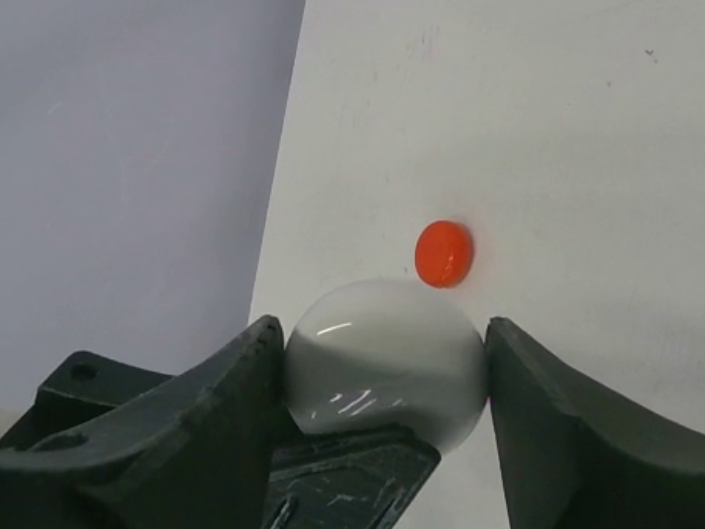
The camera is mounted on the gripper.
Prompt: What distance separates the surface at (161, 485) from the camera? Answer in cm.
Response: 7.2

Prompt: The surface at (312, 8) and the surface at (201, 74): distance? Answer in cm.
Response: 16.4

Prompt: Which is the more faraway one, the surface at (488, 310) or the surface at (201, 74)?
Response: surface at (201, 74)

